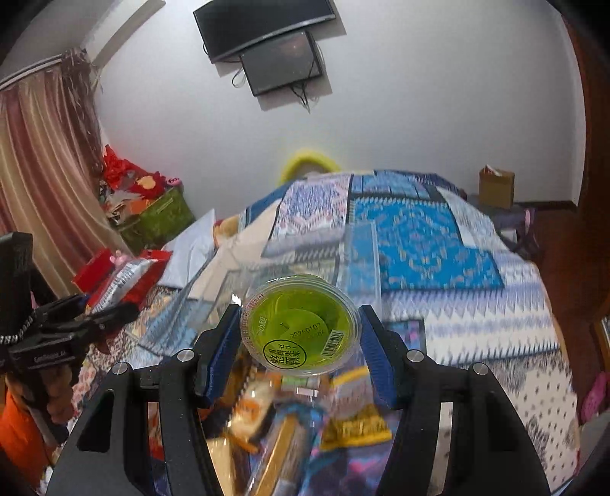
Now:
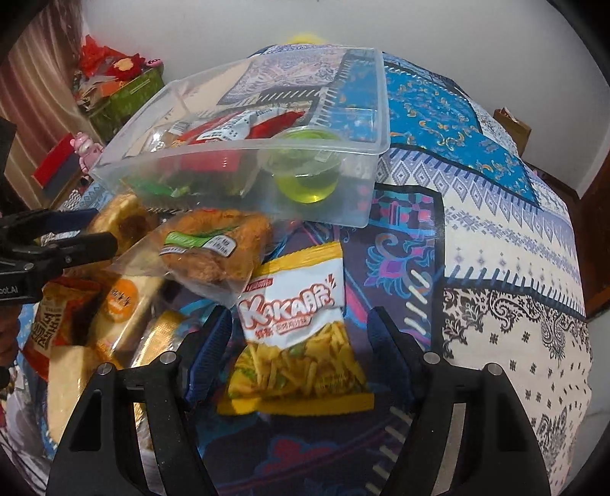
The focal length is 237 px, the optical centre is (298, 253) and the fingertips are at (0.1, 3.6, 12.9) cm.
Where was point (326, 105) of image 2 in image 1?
[345, 262]
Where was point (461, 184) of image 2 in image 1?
[437, 305]
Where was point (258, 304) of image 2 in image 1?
[332, 401]
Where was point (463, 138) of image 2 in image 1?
[440, 262]
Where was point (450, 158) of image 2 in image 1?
[430, 287]
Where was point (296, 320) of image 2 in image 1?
[351, 405]
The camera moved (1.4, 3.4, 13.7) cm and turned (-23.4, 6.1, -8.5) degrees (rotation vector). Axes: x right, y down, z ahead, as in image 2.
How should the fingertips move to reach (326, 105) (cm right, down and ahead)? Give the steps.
Same point in image 1: (345, 262)
Lens distortion: too large to triangulate
Depth by eye ≈ 22.3 cm
Right of the camera ≈ 3.1 cm
Down from the camera ≈ -16.4 cm
Offset = (right, down, depth) - fingertips = (3.1, -16.4, 22.3) - (0.1, 3.6, 12.9) = (3.0, -20.0, 9.4) cm
Between the fingers? no
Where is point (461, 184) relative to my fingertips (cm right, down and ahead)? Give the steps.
Same point in image 1: (437, 305)
Lens distortion: too large to triangulate
Depth by eye ≈ 15.5 cm
Right of the camera ≈ 13.5 cm
Down from the camera ≈ -5.7 cm
Offset = (right, down, depth) - fingertips = (13.5, -5.7, 15.5) - (0.1, 3.6, 12.9) = (13.4, -9.3, 2.6) cm
Between the fingers? no
